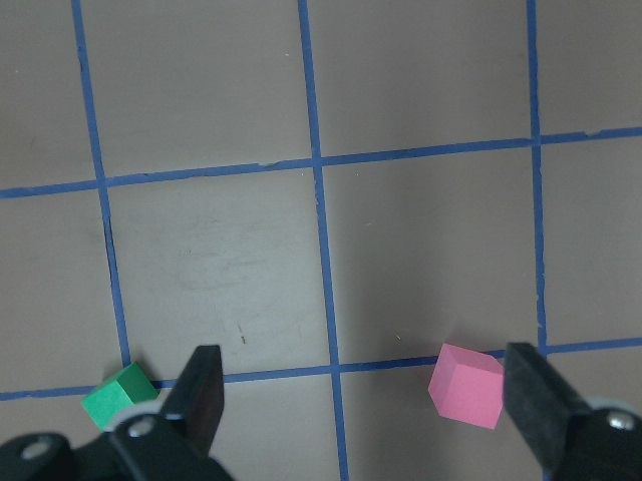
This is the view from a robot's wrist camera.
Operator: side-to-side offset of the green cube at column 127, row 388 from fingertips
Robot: 9.2 inches to the left.
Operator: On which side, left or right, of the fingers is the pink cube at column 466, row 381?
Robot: Right.
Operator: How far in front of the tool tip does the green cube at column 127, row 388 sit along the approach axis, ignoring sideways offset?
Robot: 11.9 inches.
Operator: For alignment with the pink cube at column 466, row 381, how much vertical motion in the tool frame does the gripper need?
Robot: 6.5 inches down.
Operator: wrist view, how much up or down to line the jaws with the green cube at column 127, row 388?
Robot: 7.4 inches down.
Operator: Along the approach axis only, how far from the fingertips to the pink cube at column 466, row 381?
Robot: 11.2 inches.
